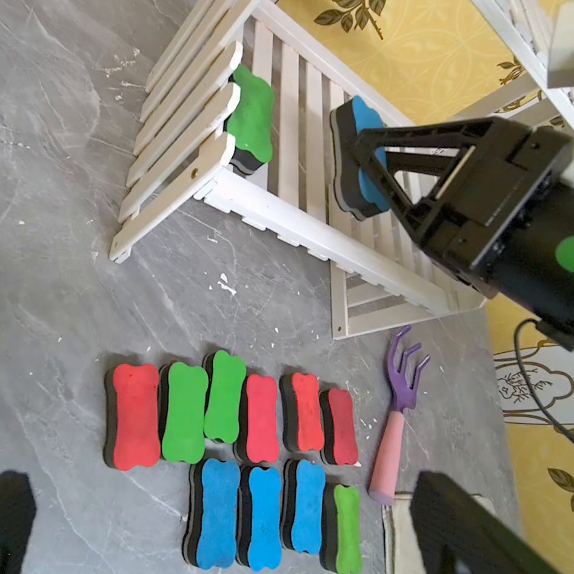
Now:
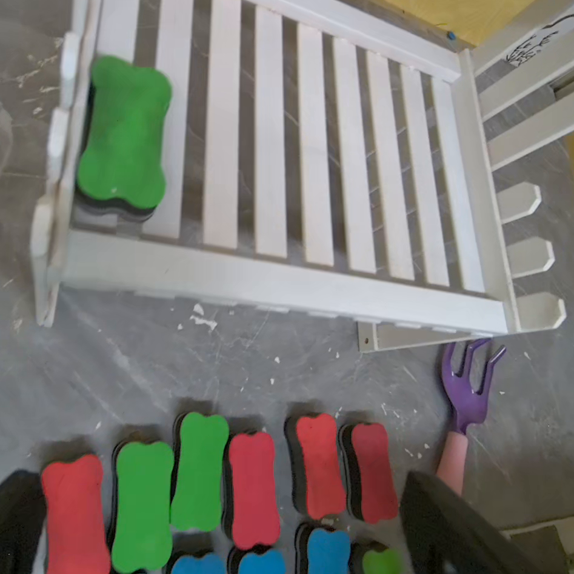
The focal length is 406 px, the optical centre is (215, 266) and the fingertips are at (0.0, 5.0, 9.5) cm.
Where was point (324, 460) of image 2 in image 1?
[311, 408]
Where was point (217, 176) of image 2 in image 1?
[286, 159]
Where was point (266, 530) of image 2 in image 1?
[270, 452]
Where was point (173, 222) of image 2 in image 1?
[263, 182]
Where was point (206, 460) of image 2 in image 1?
[230, 389]
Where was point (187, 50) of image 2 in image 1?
[269, 76]
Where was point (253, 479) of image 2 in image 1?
[262, 410]
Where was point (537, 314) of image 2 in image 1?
[468, 299]
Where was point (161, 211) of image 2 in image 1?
[256, 172]
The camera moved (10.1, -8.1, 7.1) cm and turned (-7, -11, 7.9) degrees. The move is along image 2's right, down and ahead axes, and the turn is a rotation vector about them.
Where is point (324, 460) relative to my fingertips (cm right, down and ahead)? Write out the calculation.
In image 1: (311, 408)
Lens distortion: small
Corrected for the turn = (311, 408) rotated by (7, 11, -7.9) degrees = (410, 342)
Disparity in y = 342 − 460 = -118 px
Pixels from centre = 342 − 266 = 76 px
Depth = (focal length × move down − pixels from centre × move ahead) ÷ disparity = (406 × (-8.1) − 76 × 7.1) ÷ (-118) = (-3288.6 − 539.6) ÷ (-118) = -3828.2 ÷ (-118) = 32.4 cm
Right of the camera ≈ 8.7 cm
Down from the camera ≈ 14.6 cm
From the fingertips = (right, down, depth) − fingertips = (8.7, 14.6, 32.4) − (0.0, 5.0, 9.5) = (8.7, 9.6, 22.9) cm
Between the fingers? no
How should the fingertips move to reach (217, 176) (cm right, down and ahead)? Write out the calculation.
In image 1: (286, 159)
Lens distortion: small
Corrected for the turn = (286, 159) rotated by (7, 11, -7.9) degrees = (354, 81)
Disparity in x = 354 − 217 = 137 px
Pixels from centre = 354 − 215 = 139 px
Depth = (focal length × move right − pixels from centre × move ahead) ÷ disparity = (406 × 10.1 − 139 × 7.1) ÷ 137 = (4100.6 − 986.9) ÷ 137 = 3113.7 ÷ 137 = 22.7 cm
Right of the camera ≈ 0.1 cm
Down from the camera ≈ -4.7 cm
From the fingertips = (right, down, depth) − fingertips = (0.1, -4.7, 22.7) − (0.0, 5.0, 9.5) = (0.1, -9.7, 13.2) cm
Between the fingers? no
